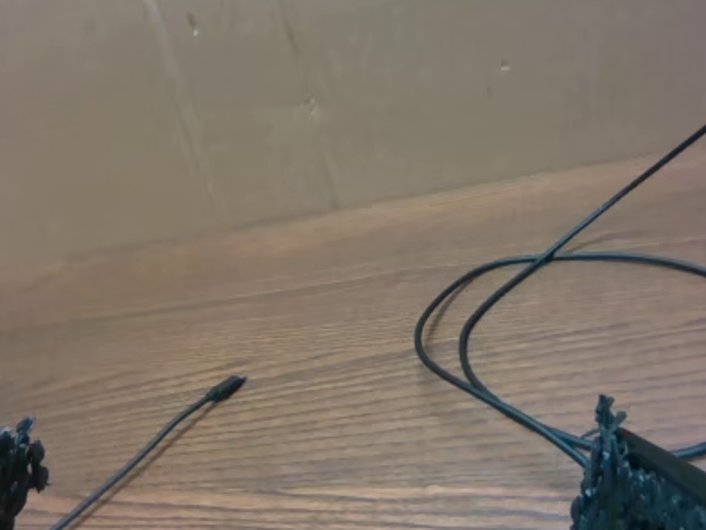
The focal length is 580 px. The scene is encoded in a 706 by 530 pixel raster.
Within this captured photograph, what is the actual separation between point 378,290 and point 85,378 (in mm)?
258

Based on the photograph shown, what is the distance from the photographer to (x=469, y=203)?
1.924ft

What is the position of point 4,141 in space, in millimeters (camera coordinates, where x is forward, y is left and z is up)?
(684, 432, 154)

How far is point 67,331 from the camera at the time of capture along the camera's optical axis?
1.845 ft

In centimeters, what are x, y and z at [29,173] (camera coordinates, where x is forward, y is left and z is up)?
(70.0, 40.8, 11.5)

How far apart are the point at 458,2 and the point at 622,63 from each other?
16.0 cm

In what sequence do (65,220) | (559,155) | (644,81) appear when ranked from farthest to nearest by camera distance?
(65,220) → (559,155) → (644,81)

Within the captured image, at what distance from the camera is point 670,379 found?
1.095 feet

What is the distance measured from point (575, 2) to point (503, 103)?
0.346 ft

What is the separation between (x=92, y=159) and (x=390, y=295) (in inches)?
16.82

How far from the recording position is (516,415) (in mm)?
333

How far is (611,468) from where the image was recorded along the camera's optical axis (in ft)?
0.30

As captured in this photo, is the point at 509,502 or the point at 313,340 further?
the point at 313,340

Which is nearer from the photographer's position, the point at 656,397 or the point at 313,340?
the point at 656,397

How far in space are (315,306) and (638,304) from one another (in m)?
0.24

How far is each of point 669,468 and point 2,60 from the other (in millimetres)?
756

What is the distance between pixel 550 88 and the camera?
1.855ft

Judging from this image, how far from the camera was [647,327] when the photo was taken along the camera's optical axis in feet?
1.22

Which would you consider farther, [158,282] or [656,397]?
[158,282]

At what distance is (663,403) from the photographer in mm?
320

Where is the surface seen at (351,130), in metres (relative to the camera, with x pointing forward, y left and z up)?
(0.614, 0.003, 0.143)

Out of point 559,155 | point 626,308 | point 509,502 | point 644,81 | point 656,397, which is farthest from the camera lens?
point 559,155

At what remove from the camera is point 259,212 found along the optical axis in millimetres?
679
